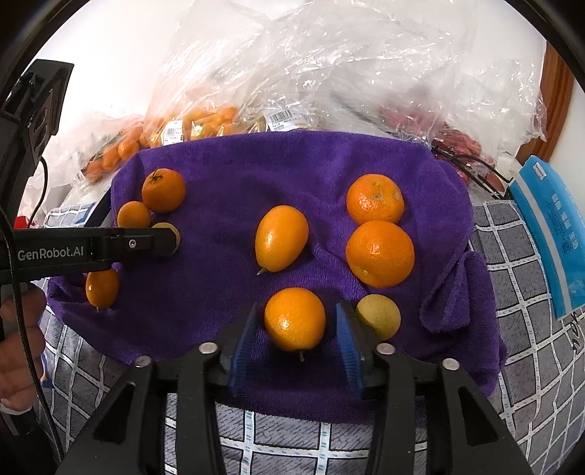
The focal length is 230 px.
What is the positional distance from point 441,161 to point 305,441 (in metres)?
0.233

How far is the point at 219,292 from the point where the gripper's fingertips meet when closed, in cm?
5.3

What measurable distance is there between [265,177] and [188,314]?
0.435 ft

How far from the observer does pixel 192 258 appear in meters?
0.155

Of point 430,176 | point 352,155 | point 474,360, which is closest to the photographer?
point 474,360

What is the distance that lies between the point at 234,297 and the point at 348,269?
7.3 centimetres

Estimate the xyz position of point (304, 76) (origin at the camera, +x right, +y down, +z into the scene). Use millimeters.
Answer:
(7, -170, 175)

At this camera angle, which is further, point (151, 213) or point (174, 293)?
point (151, 213)

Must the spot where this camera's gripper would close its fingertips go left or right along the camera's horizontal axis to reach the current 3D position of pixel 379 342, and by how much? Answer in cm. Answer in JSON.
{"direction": "right", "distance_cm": 3.1}

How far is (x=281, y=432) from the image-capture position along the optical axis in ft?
0.306

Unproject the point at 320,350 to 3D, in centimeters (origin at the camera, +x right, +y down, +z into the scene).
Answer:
(1.3, 5.6, 11.5)

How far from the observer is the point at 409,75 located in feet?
0.434

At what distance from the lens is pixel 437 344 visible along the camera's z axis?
10.2 cm

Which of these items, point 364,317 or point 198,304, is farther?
point 198,304

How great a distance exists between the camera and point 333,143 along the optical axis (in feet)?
0.594

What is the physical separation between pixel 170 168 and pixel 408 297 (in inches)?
9.93

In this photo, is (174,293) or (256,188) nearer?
(174,293)

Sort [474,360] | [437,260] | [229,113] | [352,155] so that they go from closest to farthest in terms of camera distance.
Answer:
[474,360] → [437,260] → [352,155] → [229,113]

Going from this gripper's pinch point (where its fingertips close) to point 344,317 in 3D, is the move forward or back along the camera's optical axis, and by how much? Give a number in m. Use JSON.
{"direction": "back", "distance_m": 0.031}

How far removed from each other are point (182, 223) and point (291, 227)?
4.13 inches

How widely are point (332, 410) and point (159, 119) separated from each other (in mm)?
390

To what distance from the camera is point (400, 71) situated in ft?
0.435

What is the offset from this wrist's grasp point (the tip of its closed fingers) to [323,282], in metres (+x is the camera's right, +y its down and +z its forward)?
(0.015, -0.016, 0.008)

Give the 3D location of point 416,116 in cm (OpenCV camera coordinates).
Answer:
(11.7, -13.0, 17.1)

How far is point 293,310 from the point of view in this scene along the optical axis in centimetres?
10.4

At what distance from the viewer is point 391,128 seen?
0.196m

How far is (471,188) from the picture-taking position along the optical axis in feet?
0.590
